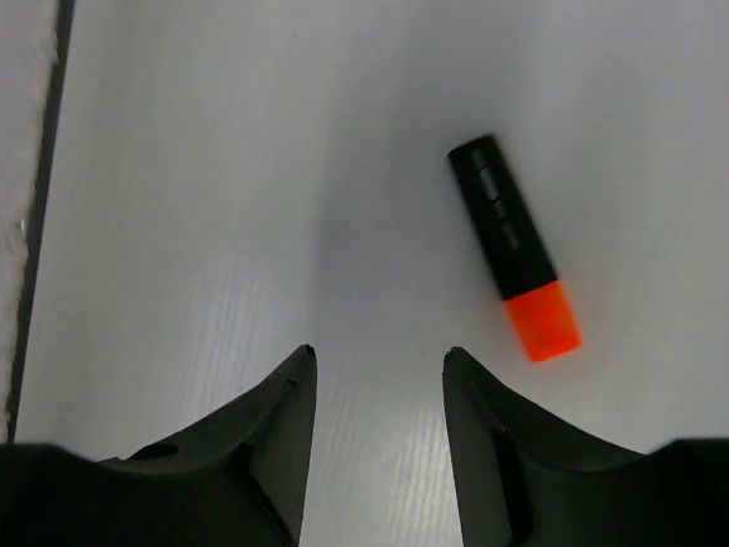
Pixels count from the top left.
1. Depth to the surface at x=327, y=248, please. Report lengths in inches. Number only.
9.7
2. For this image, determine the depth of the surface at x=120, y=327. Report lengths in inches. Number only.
10.4
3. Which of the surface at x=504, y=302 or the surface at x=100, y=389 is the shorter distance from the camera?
surface at x=504, y=302
